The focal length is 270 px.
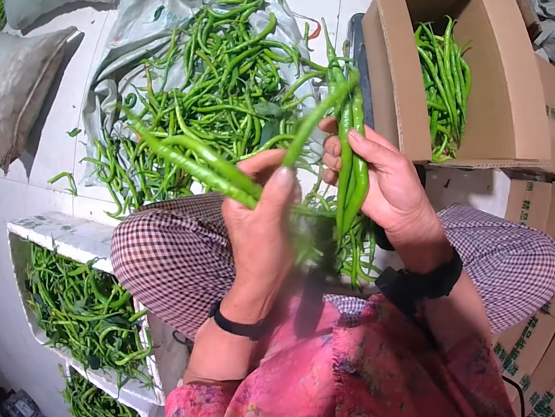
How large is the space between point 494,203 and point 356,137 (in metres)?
0.725

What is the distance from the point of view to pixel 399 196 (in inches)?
9.45

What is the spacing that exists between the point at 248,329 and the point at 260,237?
5.04 inches

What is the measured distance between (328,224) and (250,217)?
0.460m

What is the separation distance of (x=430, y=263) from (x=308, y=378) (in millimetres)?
181

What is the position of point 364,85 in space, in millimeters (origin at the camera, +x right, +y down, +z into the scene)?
(192, -276, 525)

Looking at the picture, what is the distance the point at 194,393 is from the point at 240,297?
14.7 cm

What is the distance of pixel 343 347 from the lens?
0.851 feet

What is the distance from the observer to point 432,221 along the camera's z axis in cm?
24.5

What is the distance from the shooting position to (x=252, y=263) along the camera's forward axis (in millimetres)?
247

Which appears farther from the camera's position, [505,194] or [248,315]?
[505,194]

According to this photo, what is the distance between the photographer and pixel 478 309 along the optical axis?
0.239m

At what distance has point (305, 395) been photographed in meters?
0.213

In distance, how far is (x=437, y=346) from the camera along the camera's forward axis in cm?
29.4

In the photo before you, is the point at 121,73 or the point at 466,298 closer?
the point at 466,298

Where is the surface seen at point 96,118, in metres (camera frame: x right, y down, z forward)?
(-0.551, -0.263, 0.628)

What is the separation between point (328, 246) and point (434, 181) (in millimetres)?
350

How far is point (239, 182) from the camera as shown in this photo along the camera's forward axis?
24.2 centimetres

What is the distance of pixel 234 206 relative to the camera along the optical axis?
0.832 feet

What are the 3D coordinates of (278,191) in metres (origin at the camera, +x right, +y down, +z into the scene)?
(0.001, -0.016, 0.241)
